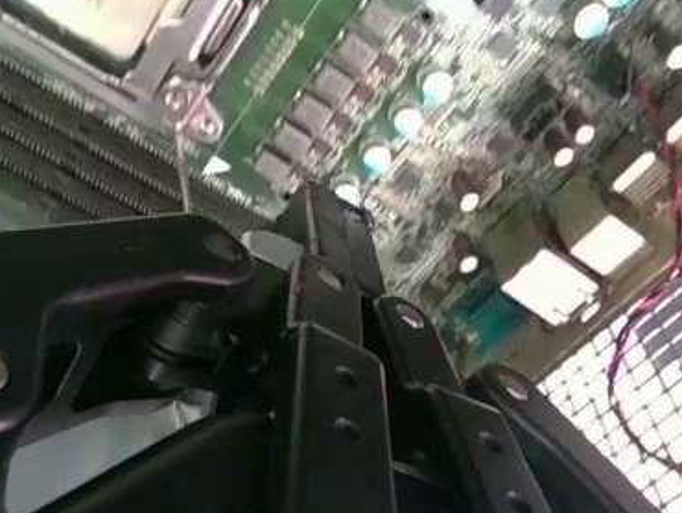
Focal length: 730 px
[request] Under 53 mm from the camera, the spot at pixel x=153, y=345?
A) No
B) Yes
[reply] A
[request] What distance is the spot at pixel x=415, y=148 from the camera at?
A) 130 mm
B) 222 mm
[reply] B
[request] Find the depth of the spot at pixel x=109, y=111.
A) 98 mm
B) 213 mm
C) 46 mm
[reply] B
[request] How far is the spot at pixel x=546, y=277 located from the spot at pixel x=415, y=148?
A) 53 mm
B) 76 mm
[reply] A
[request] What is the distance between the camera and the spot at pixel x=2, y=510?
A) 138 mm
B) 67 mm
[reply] B
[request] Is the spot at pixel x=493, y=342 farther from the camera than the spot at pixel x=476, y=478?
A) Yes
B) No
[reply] A
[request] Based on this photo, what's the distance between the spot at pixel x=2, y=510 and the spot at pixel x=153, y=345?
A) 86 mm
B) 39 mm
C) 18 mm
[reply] B
